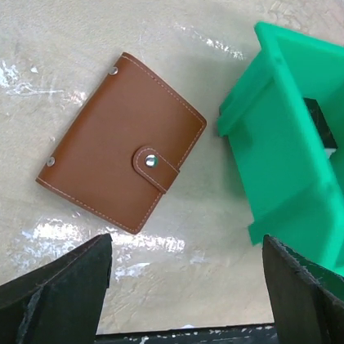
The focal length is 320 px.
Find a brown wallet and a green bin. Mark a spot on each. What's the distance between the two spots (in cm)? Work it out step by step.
Brown wallet: pixel (123, 141), depth ≈ 21.7 cm
Green bin: pixel (280, 160), depth ≈ 20.5 cm
Gap across the image ≈ 10.5 cm
Depth gap = 21.7 − 20.5 = 1.2 cm
Straight-line distance = √(gap across the image² + depth gap²) = √(10.5² + 1.2²) = 10.6 cm
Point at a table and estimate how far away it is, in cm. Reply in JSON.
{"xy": [19, 38], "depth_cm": 19.2}
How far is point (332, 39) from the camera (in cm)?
31.5
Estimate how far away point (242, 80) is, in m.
0.234
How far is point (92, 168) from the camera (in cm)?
21.0
